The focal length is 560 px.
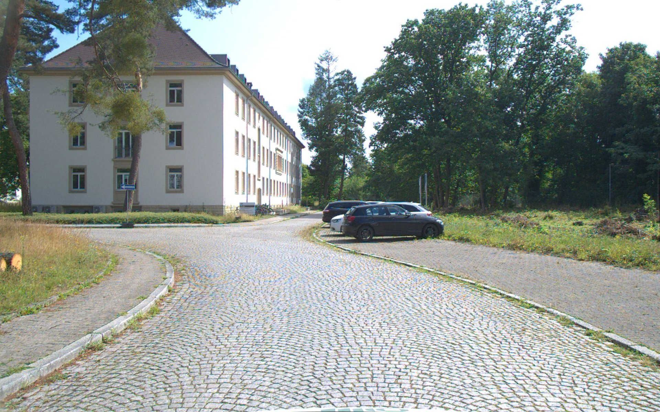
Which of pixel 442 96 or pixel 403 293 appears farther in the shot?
pixel 442 96

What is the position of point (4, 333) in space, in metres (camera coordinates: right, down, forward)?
(-3.74, 1.41, 6.27)

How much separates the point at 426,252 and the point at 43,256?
10.9 meters

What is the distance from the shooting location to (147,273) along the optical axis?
37.8ft

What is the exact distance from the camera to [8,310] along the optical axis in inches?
276

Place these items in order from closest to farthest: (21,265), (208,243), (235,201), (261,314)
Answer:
(261,314) → (21,265) → (208,243) → (235,201)

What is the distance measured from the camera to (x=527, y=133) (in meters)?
68.9

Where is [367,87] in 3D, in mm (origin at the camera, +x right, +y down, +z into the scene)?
(4196, -14217, 71682)

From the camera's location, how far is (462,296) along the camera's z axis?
924 cm

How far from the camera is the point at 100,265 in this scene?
37.6 feet

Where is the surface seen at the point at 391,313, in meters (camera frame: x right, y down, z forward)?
(0.77, 1.46, 7.63)

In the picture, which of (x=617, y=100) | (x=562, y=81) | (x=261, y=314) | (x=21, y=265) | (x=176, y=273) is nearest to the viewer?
(x=261, y=314)

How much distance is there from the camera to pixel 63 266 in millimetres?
9874

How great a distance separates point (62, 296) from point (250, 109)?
52.2 meters

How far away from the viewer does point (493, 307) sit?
8.21m

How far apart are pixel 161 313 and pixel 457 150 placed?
52897 millimetres

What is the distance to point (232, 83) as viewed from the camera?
1968 inches

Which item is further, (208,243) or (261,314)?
(208,243)

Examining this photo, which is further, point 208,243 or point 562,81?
point 562,81

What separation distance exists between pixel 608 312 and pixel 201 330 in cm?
575

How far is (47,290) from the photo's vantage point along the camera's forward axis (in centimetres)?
835

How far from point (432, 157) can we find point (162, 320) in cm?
6043

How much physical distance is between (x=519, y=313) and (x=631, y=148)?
176 feet
